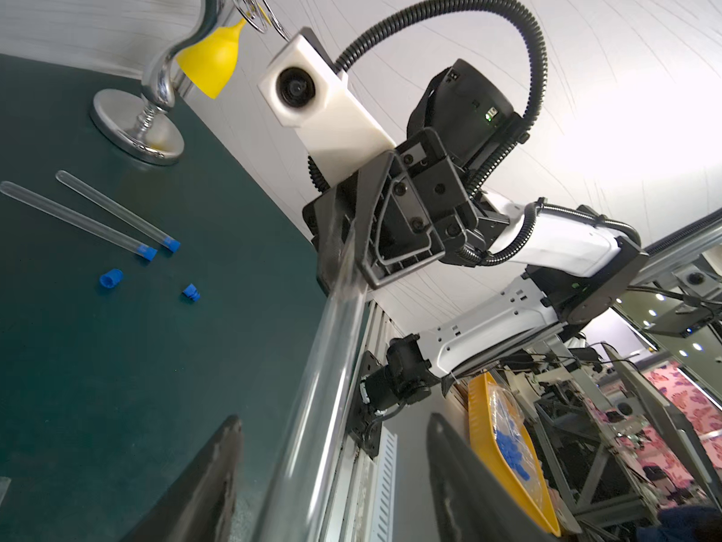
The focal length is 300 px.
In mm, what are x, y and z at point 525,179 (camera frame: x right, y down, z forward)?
(360, -192, 704)

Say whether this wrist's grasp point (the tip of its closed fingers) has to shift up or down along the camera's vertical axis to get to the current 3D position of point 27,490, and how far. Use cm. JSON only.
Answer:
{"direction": "down", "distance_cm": 10.6}

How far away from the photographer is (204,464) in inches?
2.81

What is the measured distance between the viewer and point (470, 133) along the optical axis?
230 mm

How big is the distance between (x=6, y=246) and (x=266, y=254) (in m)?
0.365

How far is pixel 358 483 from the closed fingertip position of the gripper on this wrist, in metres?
0.433

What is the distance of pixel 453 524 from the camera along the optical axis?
83 millimetres

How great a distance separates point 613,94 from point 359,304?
0.768 metres

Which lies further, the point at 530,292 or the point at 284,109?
the point at 530,292

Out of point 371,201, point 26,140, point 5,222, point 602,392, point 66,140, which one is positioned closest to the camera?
point 371,201

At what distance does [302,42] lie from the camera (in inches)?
5.76

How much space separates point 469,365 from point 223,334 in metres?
0.390

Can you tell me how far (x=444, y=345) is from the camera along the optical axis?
509 millimetres

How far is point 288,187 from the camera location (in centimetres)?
77.1

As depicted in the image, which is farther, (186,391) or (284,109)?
(186,391)

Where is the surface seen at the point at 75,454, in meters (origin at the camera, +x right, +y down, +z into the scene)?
(-0.239, 0.144, 0.236)

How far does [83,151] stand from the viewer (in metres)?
0.398

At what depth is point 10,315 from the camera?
247 millimetres

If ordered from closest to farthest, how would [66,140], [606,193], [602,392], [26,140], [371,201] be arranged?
[371,201]
[26,140]
[66,140]
[606,193]
[602,392]

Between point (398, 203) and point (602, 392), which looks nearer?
point (398, 203)

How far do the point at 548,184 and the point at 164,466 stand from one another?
812mm

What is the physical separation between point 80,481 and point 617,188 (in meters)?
0.948

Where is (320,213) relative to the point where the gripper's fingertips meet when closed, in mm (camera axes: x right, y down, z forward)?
(-16, -81, 87)

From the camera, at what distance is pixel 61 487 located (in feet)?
0.725

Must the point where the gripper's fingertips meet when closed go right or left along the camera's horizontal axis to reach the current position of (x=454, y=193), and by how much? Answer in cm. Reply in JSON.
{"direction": "right", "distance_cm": 6.4}

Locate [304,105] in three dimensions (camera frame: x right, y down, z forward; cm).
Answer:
(-3.1, -8.5, 16.2)

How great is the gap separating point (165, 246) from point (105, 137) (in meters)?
0.214
